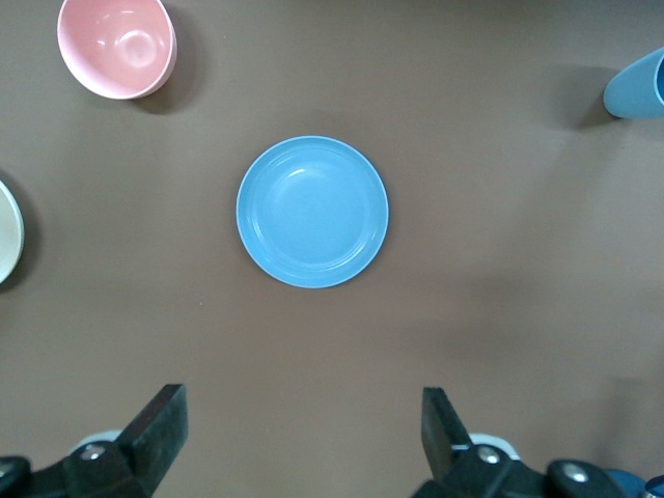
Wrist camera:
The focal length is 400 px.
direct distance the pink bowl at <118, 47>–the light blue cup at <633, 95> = 0.626m.
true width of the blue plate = 0.199m.
